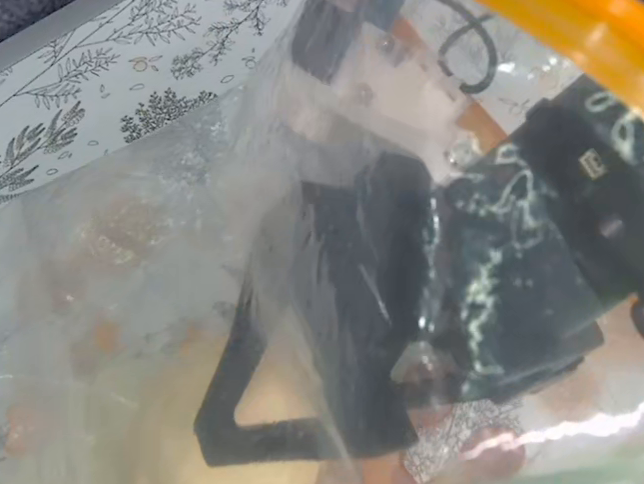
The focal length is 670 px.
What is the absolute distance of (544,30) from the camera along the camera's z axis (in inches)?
3.78

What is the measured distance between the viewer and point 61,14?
1.402ft

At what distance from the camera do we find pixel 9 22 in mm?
430

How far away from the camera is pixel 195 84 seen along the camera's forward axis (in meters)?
0.39

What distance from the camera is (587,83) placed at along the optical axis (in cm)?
9.4

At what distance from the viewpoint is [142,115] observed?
15.09 inches

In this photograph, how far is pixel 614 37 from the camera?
0.298 ft

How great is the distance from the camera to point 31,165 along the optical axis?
1.223ft
